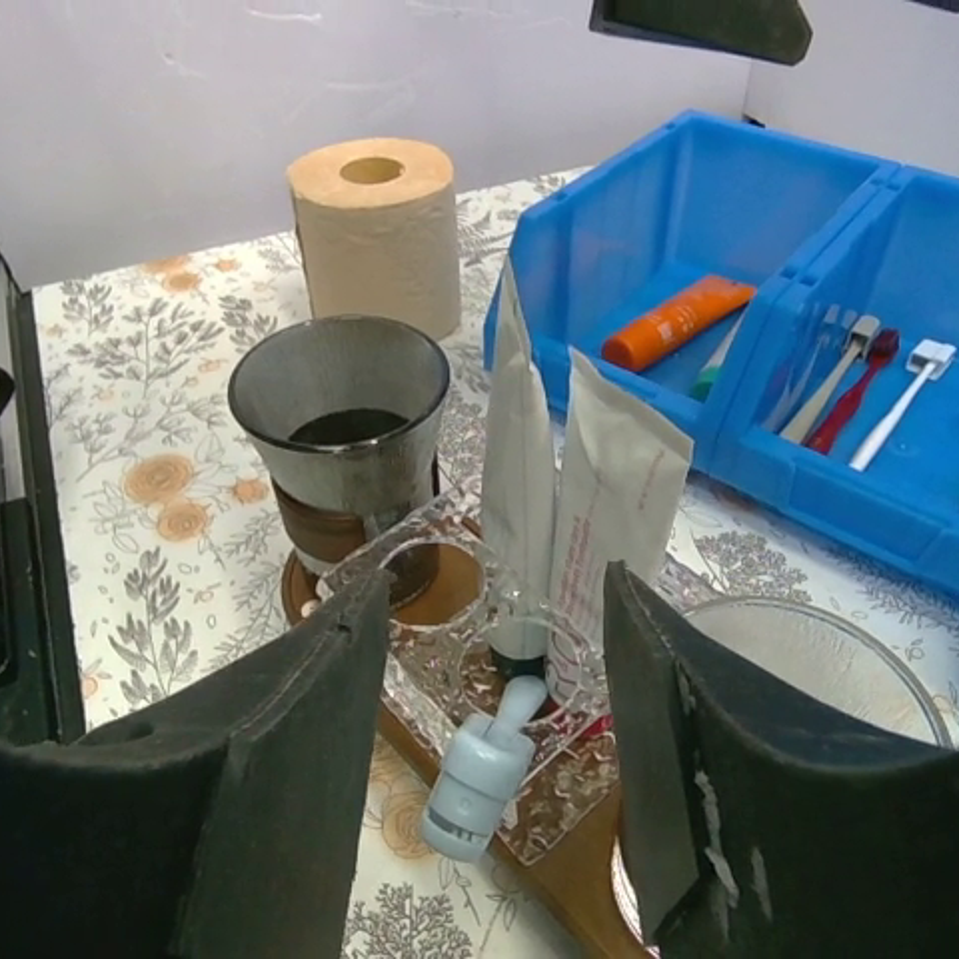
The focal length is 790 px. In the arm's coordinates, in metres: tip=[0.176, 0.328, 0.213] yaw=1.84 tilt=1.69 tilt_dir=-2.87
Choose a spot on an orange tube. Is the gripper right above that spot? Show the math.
Orange tube: at (712, 298)
Where the gripper would land: (501, 934)
Error right in the image ≈ 0.142 m
Error up in the image ≈ 0.388 m
Image right, in the arm's axes = (cos(yaw), sin(yaw)) = (cos(1.84), sin(1.84)) = (-0.266, 0.964)
Image up, in the arm's axes = (-sin(yaw), cos(yaw)) = (-0.964, -0.266)
Move = error right × image right + error up × image up = 0.142 × (-0.266, 0.964) + 0.388 × (-0.964, -0.266) = (-0.412, 0.034) m
Goal = tip + move = (0.176, 0.328) + (-0.412, 0.034) = (-0.236, 0.362) m
Length of the move = √((-0.412)² + 0.034²) = 0.413 m
Lined up (within 0.02 m)? 0.413 ≥ 0.02, so no
